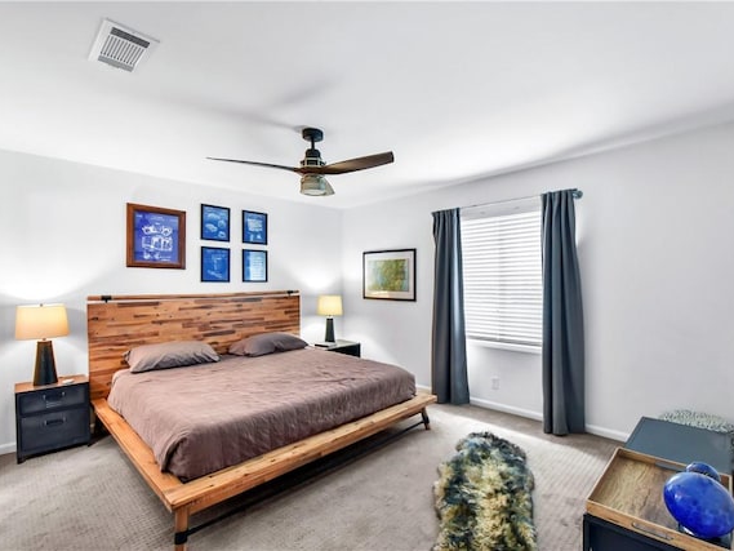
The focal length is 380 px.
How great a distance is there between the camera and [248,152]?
10.8 ft

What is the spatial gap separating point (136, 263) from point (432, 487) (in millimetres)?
3485

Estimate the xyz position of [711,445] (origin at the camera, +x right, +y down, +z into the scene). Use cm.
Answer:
(203, 100, 222)

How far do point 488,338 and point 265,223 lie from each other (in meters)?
3.13

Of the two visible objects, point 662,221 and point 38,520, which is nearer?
point 38,520

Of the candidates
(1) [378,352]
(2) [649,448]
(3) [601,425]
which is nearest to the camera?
(2) [649,448]

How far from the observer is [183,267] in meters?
4.22

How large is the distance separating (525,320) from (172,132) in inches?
143

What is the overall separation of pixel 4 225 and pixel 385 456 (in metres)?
3.74

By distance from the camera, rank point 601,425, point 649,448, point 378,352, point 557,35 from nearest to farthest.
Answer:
point 557,35, point 649,448, point 601,425, point 378,352

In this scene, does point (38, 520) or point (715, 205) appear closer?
point (38, 520)

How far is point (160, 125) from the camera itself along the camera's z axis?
2.75 m

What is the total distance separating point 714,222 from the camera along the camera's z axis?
9.26 ft

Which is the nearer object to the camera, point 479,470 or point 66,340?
point 479,470

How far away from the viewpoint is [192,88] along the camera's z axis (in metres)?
2.22

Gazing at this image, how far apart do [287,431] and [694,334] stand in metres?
3.13

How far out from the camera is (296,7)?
5.11 feet

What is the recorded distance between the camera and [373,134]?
2920mm

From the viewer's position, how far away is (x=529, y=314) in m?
3.86

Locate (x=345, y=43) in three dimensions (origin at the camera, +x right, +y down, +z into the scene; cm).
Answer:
(-10, -111, 180)

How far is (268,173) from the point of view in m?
3.90

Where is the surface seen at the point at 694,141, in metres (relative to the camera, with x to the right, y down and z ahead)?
(2.52, -1.03, 2.90)

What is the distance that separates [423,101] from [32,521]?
11.4ft
